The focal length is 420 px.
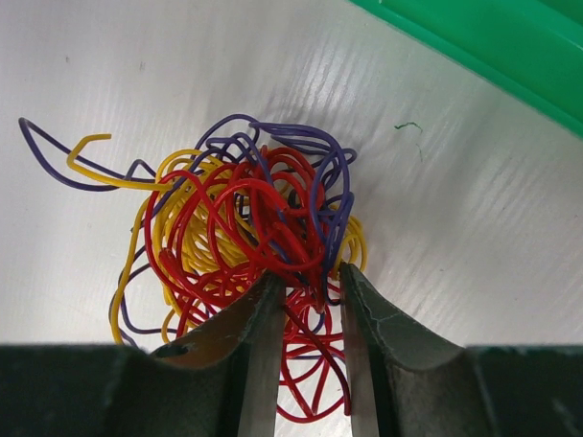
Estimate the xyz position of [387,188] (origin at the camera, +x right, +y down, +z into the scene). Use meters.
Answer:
(0.041, -0.013, 0.175)

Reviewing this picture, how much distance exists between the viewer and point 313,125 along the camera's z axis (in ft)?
0.583

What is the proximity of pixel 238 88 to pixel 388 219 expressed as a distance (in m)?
0.088

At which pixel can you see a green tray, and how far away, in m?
[563,59], 0.105 m

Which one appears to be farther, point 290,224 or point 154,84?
point 154,84

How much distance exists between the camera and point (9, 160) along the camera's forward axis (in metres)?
0.244

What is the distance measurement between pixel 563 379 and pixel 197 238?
14.4 cm

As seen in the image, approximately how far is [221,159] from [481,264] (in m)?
0.116

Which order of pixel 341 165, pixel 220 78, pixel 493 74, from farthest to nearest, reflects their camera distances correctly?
pixel 220 78 > pixel 341 165 > pixel 493 74

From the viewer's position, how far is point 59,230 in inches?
9.74

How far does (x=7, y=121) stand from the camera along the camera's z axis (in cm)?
23.5

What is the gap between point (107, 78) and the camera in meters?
0.205

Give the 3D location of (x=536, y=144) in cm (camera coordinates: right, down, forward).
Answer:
(9.3, -2.8, 15.1)

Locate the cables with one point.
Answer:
(247, 223)

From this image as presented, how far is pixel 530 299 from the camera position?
0.551ft

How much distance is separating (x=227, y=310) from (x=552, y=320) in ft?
0.473

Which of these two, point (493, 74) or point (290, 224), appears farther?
point (290, 224)

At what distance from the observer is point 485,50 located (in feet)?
0.381

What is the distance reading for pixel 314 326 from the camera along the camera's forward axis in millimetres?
163
